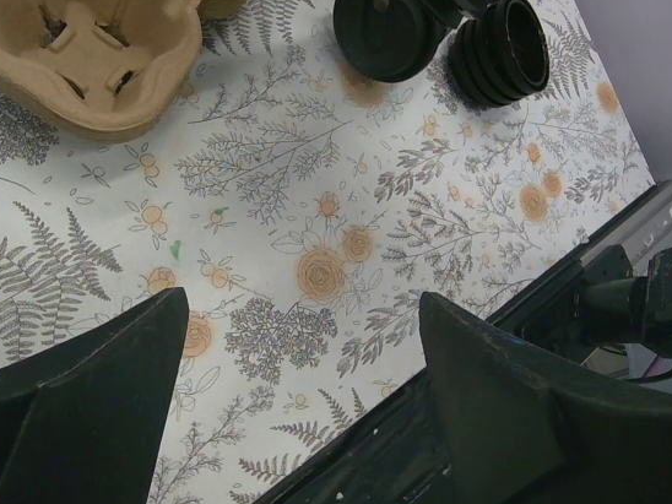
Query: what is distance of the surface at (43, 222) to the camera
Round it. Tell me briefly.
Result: It's about 27 cm away.
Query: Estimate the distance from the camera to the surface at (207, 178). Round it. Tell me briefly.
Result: Looks like 33 cm.
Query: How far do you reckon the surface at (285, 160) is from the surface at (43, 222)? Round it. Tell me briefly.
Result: Somewhere around 17 cm.
